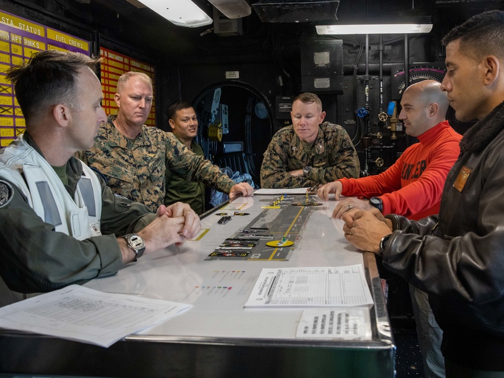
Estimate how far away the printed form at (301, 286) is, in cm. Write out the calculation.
Endpoints: (247, 300), (372, 296)
True span ≈ 35.8 cm
Apparent span = √((372 - 247)² + (300 - 296)²) = 125 px
Focal length ≈ 460 px
Distance from the camera = focal length · true span / apparent span = 460 · 35.8 / 125 = 131.7 cm
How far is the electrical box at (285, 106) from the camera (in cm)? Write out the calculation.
Endpoints: (284, 96), (284, 119)
True span ≈ 32.4 cm
Apparent span = 119 - 96 = 23 px
Distance from the camera = focal length · true span / apparent span = 460 · 32.4 / 23 = 648.0 cm
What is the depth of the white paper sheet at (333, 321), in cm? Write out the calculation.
Endpoints: (298, 323), (370, 323)
True span ≈ 16.9 cm
Apparent span = 370 - 298 = 72 px
Distance from the camera = focal length · true span / apparent span = 460 · 16.9 / 72 = 108.0 cm
